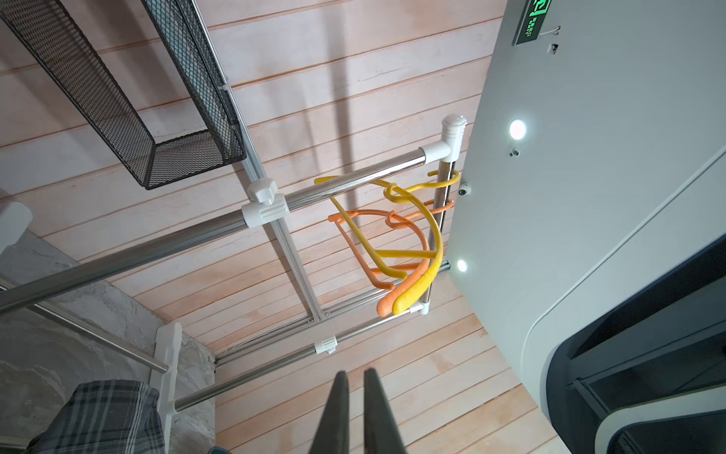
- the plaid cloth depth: 24.5 centimeters
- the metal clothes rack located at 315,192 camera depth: 30.8 centimeters
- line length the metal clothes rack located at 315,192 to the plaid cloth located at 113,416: 28.9 centimeters
